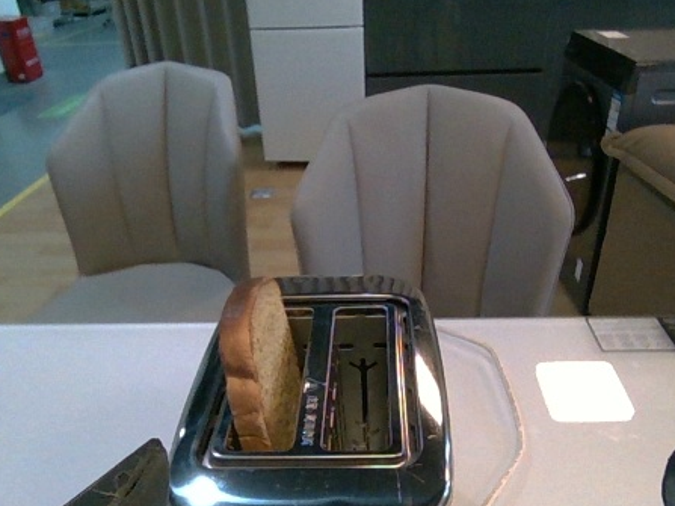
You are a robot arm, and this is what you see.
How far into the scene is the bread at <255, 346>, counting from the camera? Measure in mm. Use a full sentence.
Relative to the camera, the bread at <255, 346> sits at a depth of 347 mm.
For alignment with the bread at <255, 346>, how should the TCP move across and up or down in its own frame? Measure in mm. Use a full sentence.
The in-plane displacement from the gripper axis to the bread at <255, 346> amounts to 72 mm left and 112 mm down.
